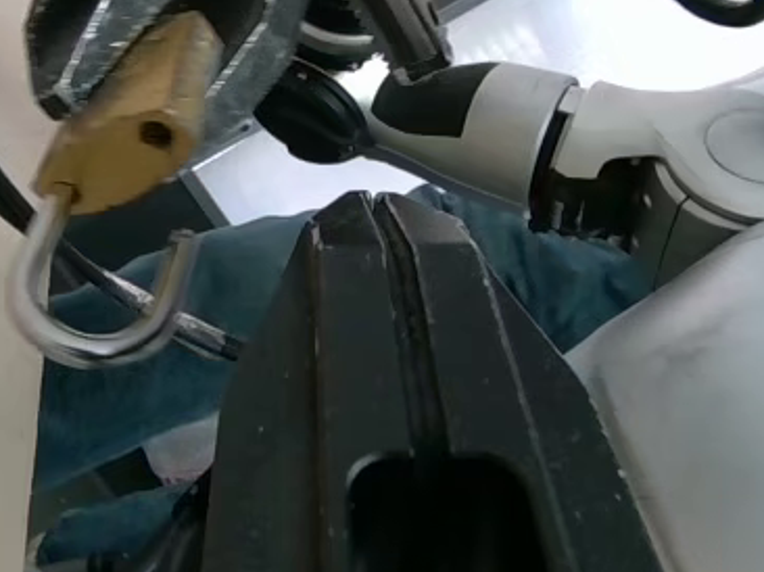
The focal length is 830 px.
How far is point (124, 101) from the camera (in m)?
0.100
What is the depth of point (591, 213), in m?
0.328
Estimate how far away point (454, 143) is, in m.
0.358
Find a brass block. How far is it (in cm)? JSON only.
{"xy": [134, 117], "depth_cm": 9.8}
